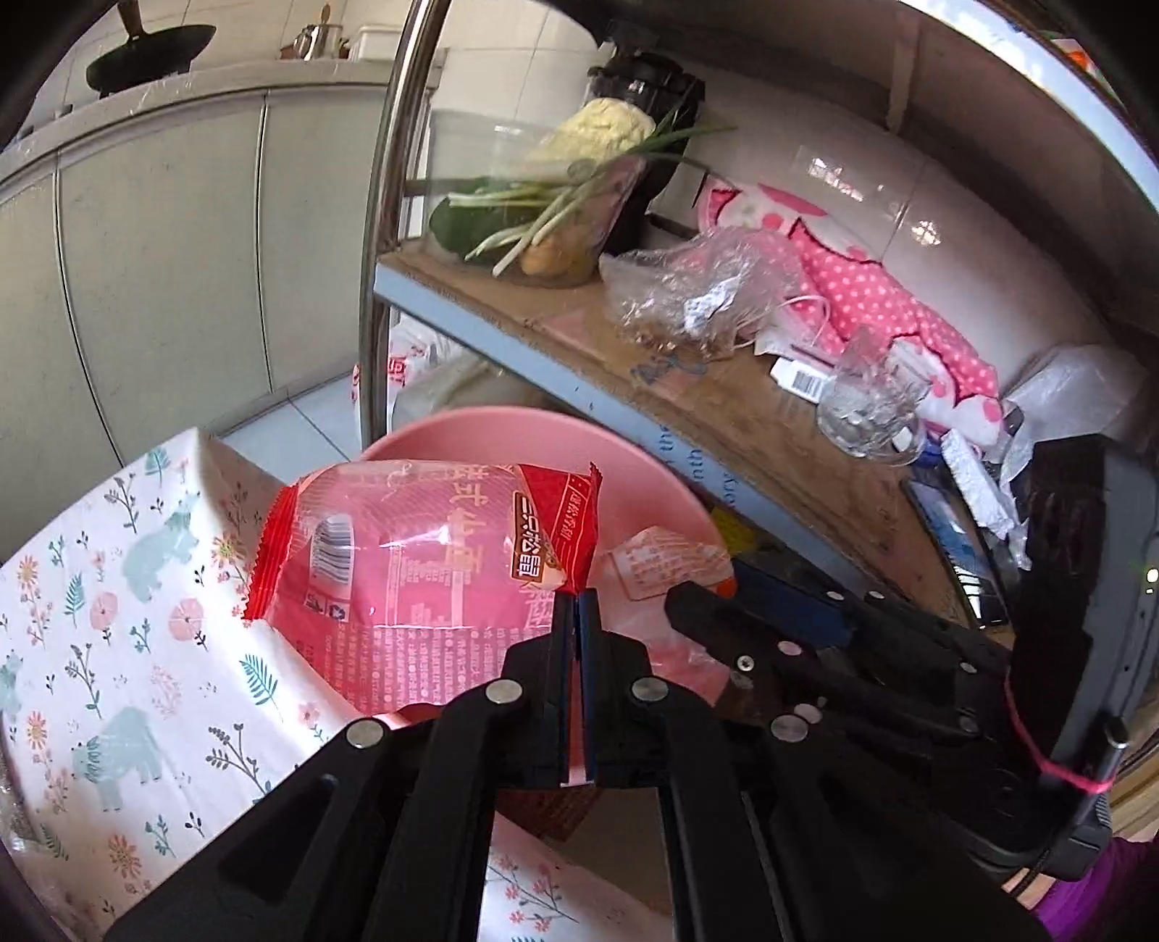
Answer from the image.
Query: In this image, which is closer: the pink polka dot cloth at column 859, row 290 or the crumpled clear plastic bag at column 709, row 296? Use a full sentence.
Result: Depth-wise, of the pink polka dot cloth at column 859, row 290 and the crumpled clear plastic bag at column 709, row 296, the nearer is the crumpled clear plastic bag.
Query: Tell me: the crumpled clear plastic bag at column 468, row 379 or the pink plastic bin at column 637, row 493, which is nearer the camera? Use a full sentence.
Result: Comparing the crumpled clear plastic bag at column 468, row 379 with the pink plastic bin at column 637, row 493, the nearer to the camera is the pink plastic bin.
